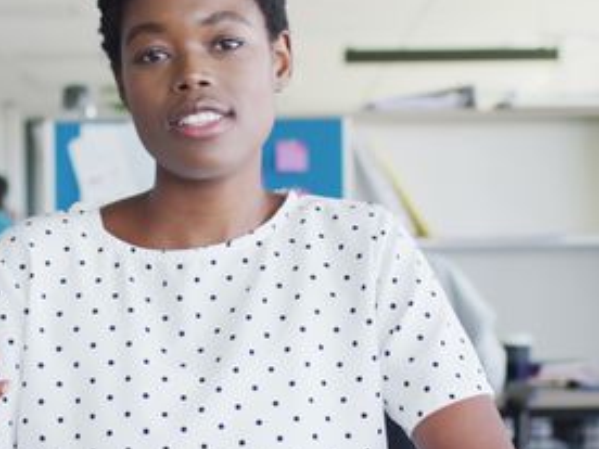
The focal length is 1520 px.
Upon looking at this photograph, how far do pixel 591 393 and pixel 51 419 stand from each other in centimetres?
259

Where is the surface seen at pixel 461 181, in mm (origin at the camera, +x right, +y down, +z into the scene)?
(502, -135, 4757)

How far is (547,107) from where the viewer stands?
4620 mm

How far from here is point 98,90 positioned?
1286cm

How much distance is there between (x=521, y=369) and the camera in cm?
406

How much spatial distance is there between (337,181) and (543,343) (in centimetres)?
82

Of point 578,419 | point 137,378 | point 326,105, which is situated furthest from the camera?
point 326,105

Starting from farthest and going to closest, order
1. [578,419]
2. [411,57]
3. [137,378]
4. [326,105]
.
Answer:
1. [326,105]
2. [411,57]
3. [578,419]
4. [137,378]

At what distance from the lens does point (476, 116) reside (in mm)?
4691

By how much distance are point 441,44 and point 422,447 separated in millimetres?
9356

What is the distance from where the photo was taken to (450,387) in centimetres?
138

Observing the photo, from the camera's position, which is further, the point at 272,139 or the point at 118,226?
the point at 272,139

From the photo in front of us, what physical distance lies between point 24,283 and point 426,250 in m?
3.19

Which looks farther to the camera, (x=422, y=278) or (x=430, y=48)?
(x=430, y=48)

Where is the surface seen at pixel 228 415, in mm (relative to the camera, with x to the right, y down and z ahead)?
(-64, 172, 1363)

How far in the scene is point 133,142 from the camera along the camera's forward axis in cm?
458

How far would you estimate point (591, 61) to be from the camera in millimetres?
11622

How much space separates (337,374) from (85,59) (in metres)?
9.79

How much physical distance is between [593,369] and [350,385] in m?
3.13

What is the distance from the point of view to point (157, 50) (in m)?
1.43

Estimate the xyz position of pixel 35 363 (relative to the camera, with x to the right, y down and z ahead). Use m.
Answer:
(-0.25, 0.13, 1.41)

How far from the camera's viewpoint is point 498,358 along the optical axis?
3.69 metres

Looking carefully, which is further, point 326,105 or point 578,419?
point 326,105
